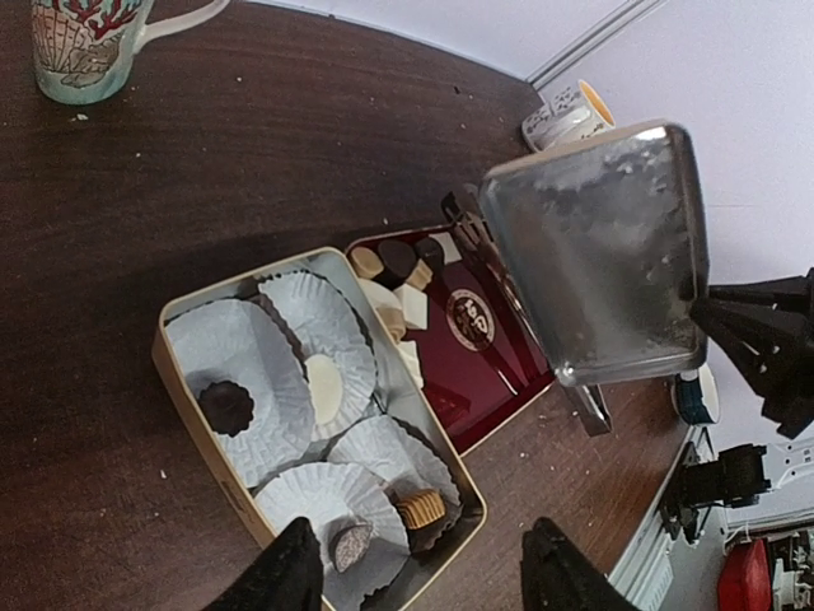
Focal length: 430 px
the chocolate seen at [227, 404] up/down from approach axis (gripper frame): 1.4 in down
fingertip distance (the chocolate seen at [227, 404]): 5.8 in
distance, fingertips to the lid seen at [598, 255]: 7.9 in
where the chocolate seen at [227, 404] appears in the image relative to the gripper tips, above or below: above
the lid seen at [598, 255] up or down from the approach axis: up
